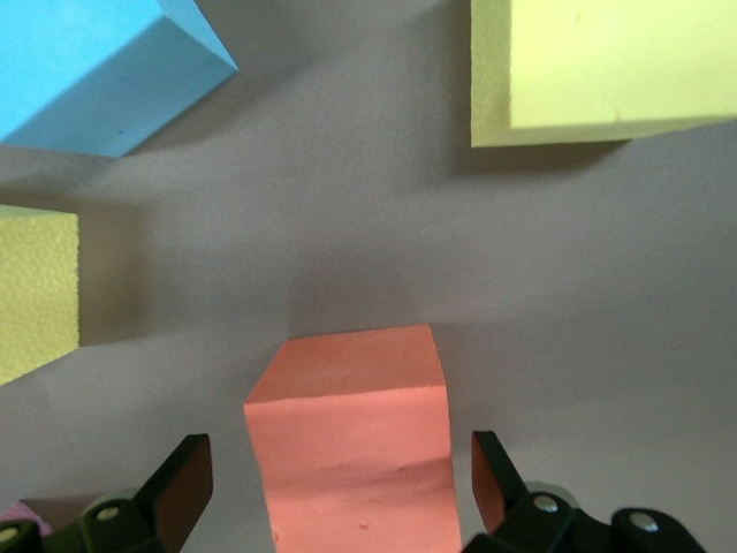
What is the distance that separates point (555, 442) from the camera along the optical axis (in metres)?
0.196

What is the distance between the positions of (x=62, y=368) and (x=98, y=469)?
0.051m

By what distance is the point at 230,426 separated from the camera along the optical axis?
199 millimetres

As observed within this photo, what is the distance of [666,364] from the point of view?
0.612ft

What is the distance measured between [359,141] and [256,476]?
6.09 inches

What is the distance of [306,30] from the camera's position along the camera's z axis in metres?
0.168

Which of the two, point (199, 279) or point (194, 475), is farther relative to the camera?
point (199, 279)

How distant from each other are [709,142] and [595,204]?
4.7cm

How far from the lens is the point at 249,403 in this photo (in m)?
0.133

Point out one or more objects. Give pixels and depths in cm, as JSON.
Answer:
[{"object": "orange block", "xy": [350, 433], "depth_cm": 13.1}]

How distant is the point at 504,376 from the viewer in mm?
191

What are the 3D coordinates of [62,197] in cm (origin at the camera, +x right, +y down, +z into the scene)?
(-12.8, -3.4, 18.3)

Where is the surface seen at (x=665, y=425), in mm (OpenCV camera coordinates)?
(128, 64, 192)

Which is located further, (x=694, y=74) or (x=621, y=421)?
(x=621, y=421)

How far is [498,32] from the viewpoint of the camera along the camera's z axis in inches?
4.95

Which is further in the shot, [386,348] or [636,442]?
[636,442]

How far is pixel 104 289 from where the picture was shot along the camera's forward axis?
19.0cm

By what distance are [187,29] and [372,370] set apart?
117 mm
